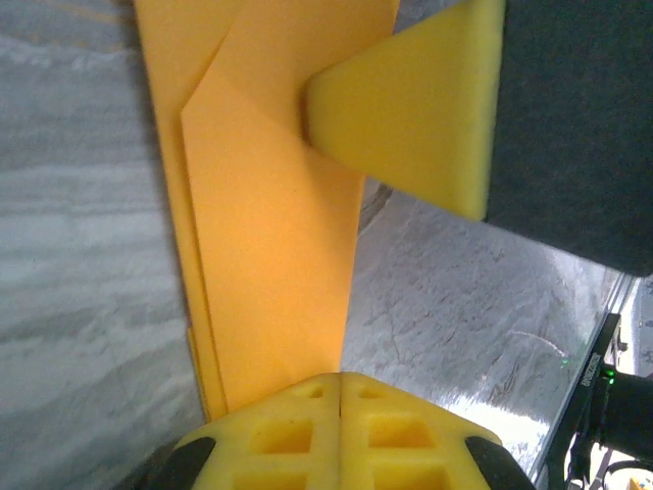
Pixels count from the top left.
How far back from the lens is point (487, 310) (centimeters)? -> 16.8 cm
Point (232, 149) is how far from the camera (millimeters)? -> 72 mm
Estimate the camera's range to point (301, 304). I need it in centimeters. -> 8.7 cm
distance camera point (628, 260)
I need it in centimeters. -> 6.2 cm
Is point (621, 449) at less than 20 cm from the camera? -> No
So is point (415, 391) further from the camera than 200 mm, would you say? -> No
